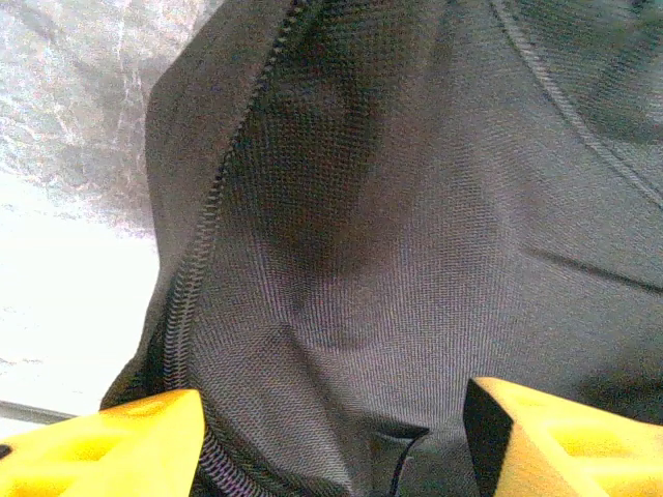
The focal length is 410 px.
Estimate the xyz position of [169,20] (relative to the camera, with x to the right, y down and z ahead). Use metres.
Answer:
(-0.055, -0.080, 0.141)

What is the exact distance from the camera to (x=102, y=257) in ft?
0.52

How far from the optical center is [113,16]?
134 millimetres

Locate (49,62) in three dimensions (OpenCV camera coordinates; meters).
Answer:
(-0.091, -0.061, 0.132)

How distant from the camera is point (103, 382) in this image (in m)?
0.17

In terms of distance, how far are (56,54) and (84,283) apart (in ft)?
0.27

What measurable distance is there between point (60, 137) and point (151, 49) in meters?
0.04

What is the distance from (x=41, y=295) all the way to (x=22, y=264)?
0.045 feet

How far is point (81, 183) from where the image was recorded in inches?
5.78

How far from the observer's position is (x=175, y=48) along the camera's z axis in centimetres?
14.4

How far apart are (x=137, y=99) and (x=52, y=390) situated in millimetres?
123

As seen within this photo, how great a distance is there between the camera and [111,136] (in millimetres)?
145

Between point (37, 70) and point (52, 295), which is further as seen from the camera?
point (52, 295)

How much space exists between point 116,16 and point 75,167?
0.05m

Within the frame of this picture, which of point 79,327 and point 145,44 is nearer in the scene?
point 145,44

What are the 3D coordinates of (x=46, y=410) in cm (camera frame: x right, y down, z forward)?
(-11.7, 6.8, 16.9)

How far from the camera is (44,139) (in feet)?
0.45

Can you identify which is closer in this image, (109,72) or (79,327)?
(109,72)

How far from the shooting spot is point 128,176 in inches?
5.97

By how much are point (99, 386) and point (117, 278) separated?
0.169 feet

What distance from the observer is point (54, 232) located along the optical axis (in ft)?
0.49
